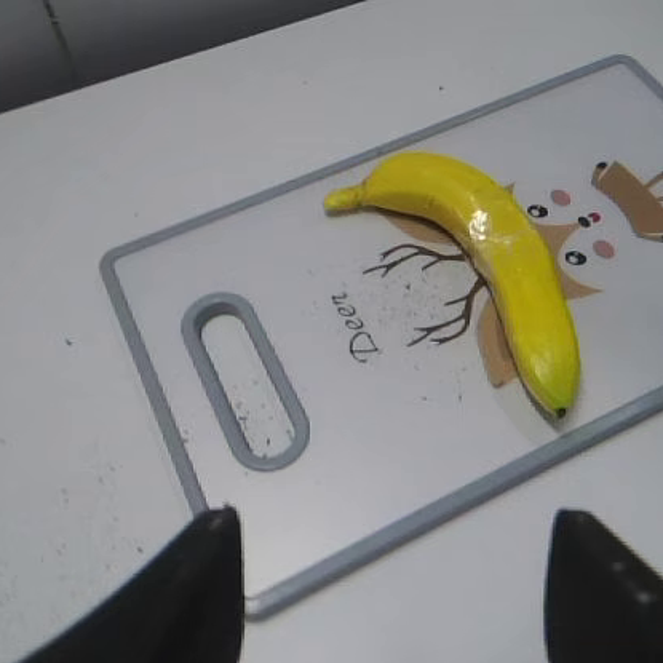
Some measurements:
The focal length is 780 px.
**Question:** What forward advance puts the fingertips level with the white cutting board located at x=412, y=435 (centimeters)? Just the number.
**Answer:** 24.9

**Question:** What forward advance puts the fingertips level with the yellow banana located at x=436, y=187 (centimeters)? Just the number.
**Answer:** 33.4

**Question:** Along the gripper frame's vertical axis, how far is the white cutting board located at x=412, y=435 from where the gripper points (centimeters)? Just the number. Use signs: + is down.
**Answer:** 9.9

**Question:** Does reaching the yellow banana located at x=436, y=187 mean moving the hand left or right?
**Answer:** right

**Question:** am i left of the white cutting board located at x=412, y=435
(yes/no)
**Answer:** Yes

